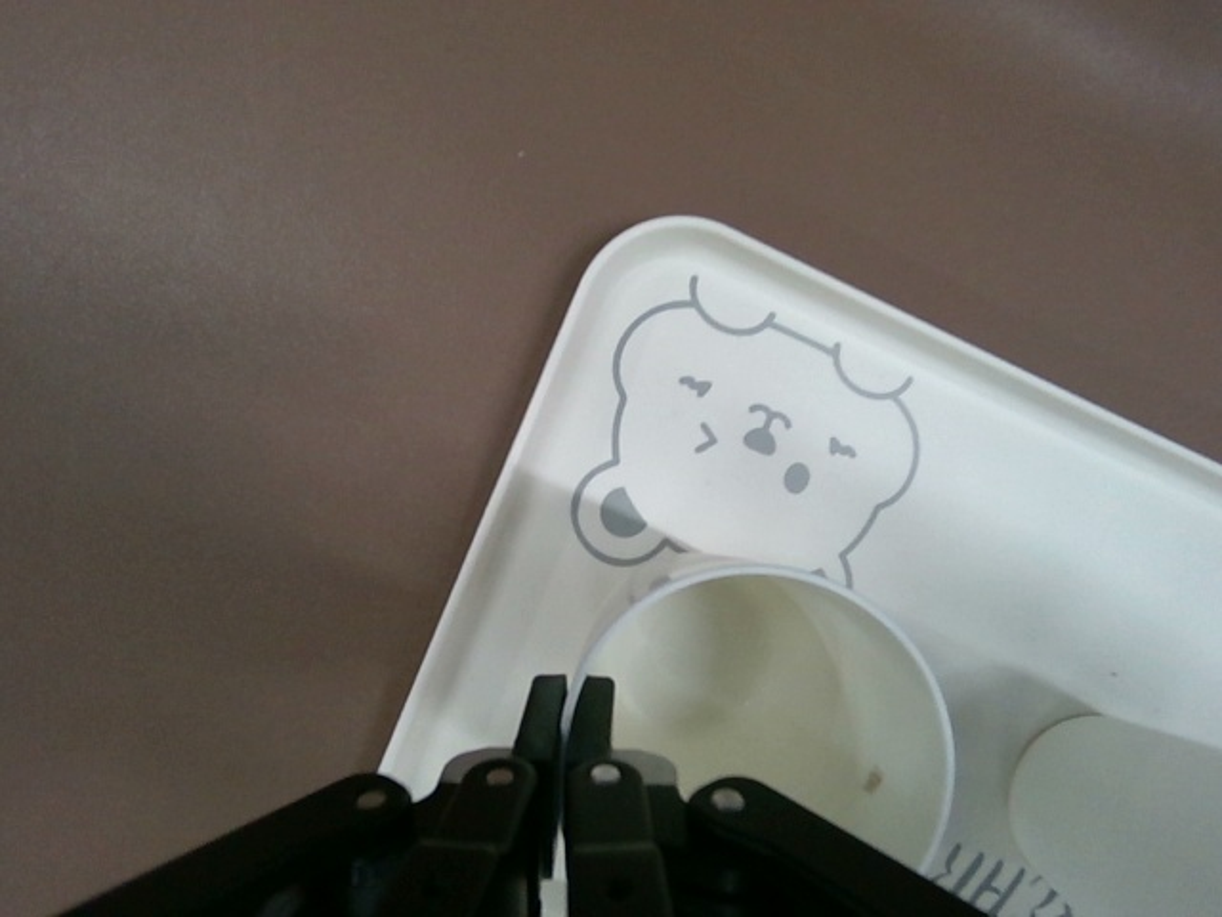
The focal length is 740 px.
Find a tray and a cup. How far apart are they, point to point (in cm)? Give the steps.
Tray: at (732, 402), depth ~ 22.6 cm
Cup: at (753, 669), depth ~ 21.9 cm
Gap across the image ~ 8.0 cm
Depth gap = 22.6 - 21.9 = 0.7 cm
Straight-line distance = sqrt(gap across the image**2 + depth gap**2) = sqrt(8.0**2 + 0.7**2) = 8.0 cm
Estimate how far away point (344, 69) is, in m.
0.211
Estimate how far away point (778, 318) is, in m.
0.228
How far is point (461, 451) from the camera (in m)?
0.219
